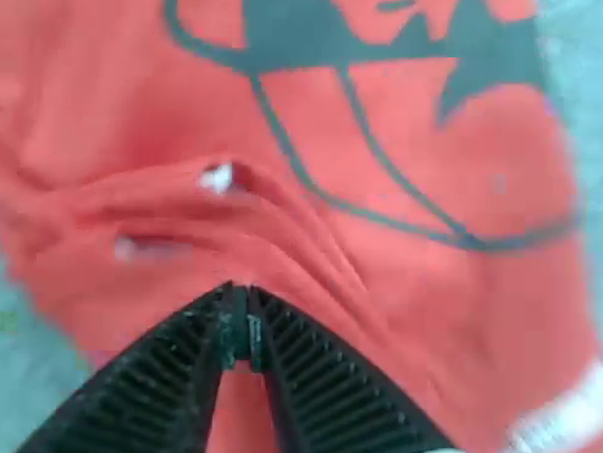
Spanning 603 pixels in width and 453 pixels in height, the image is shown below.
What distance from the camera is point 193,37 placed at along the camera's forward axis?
0.13 m

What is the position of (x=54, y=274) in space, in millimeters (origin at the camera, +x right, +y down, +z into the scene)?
(-62, 12, 139)

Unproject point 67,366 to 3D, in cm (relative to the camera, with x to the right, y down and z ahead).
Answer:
(-6.3, 3.8, 14.7)

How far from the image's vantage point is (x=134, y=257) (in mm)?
140

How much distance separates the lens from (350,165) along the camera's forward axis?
0.14 metres

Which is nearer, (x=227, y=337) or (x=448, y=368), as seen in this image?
(x=227, y=337)

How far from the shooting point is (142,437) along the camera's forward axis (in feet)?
0.28

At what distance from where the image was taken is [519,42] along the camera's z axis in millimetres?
136

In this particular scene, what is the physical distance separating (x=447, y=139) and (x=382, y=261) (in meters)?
0.04

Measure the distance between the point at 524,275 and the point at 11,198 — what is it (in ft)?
0.44

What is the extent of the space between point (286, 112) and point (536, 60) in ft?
0.20

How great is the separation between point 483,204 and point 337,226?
39mm

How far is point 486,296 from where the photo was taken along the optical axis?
0.15 metres

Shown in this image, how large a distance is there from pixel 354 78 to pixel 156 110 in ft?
0.16

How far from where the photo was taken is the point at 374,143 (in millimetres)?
140

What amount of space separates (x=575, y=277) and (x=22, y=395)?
6.10 inches

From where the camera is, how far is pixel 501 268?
0.500 ft

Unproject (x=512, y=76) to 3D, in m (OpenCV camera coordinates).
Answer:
(0.051, -0.037, 0.138)

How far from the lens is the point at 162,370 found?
103mm

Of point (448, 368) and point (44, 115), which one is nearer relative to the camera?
point (44, 115)
